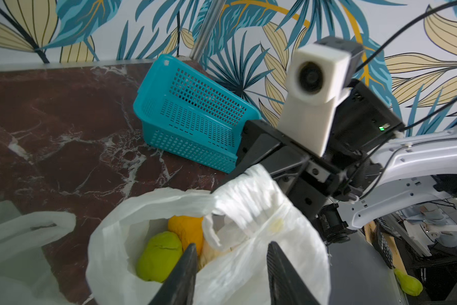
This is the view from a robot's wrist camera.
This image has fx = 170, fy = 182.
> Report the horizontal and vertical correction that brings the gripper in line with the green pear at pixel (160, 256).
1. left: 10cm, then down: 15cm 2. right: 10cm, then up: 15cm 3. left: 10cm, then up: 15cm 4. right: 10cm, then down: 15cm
1
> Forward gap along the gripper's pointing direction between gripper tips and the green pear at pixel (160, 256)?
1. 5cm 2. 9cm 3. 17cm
2
